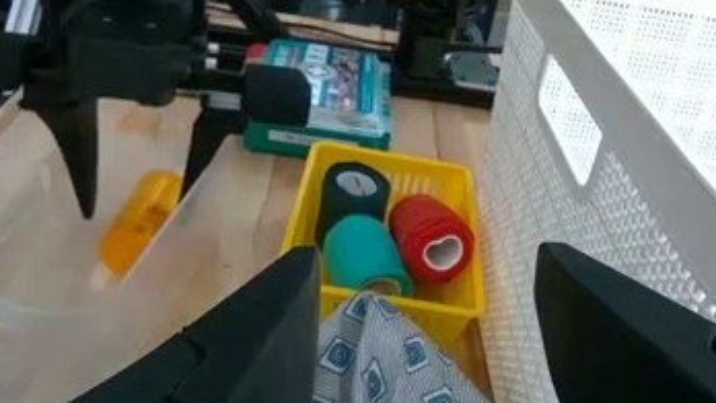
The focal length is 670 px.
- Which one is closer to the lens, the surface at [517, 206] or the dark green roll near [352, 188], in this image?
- the surface at [517, 206]
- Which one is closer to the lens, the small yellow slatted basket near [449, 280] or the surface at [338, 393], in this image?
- the surface at [338, 393]
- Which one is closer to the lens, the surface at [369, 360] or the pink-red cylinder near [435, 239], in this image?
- the surface at [369, 360]
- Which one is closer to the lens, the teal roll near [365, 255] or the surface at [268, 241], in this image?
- the teal roll near [365, 255]
